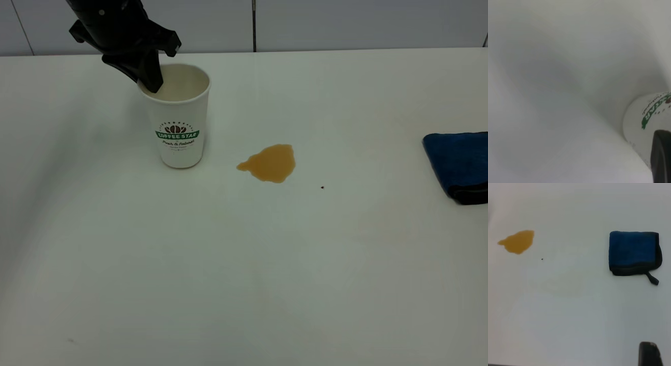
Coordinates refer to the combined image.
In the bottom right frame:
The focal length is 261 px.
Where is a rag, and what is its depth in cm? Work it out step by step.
Position in the image: (634, 251)
Endpoints: (608, 257), (661, 258)
Apparent span = sqrt((661 - 608)^2 + (258 - 257)^2) = 53 px
Physical span ≈ 11.8 cm
Depth = focal length * physical span / apparent span = 261 * 11.8 / 53 = 58.1 cm
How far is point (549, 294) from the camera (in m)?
0.546
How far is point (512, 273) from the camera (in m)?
0.575
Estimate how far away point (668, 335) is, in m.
0.495
